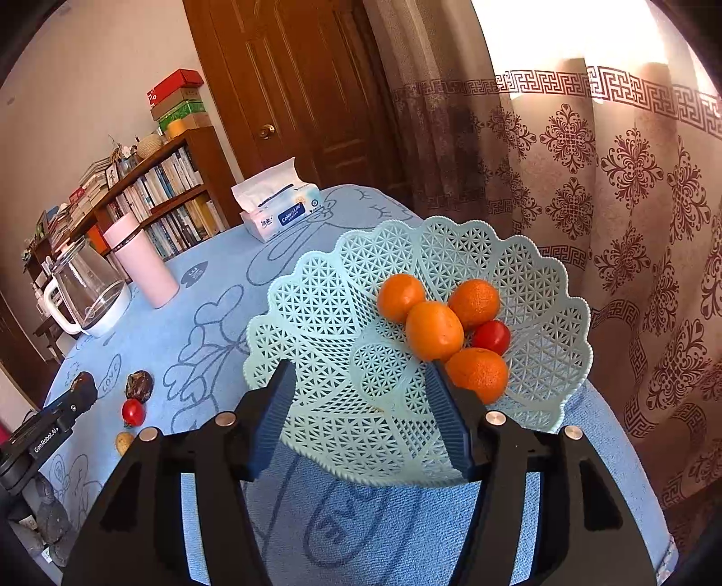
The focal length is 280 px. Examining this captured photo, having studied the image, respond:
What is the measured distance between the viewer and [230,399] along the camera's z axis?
0.663 feet

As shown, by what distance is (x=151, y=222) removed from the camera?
111.2cm

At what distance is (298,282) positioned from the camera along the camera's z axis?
0.215 meters

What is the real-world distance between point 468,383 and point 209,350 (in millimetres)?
248

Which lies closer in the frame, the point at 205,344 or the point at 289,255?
the point at 205,344

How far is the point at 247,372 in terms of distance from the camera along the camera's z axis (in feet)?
0.457

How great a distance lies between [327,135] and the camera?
1101 millimetres

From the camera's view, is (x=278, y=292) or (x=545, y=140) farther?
(x=545, y=140)

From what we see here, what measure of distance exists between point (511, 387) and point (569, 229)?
21.61 inches

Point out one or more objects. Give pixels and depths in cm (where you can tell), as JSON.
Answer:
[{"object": "pale green lattice basket", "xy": [315, 315], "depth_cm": 21.5}, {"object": "tan fruit", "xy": [124, 441]}, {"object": "red tomato", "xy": [491, 337], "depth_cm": 16.0}]

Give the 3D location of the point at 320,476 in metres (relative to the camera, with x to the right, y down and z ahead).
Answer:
(-0.023, 0.109, 0.140)

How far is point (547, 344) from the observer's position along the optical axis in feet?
0.462

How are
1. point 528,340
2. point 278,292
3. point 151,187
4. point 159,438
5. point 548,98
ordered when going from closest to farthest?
1. point 159,438
2. point 528,340
3. point 278,292
4. point 548,98
5. point 151,187

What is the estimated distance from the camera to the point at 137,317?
374 mm

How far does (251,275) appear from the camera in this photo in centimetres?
34.7

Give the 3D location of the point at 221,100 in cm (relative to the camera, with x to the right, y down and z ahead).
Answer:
(-63.8, -91.7, 94.4)

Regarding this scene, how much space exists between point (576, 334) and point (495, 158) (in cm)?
77.9

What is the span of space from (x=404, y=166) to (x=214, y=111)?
0.964 metres
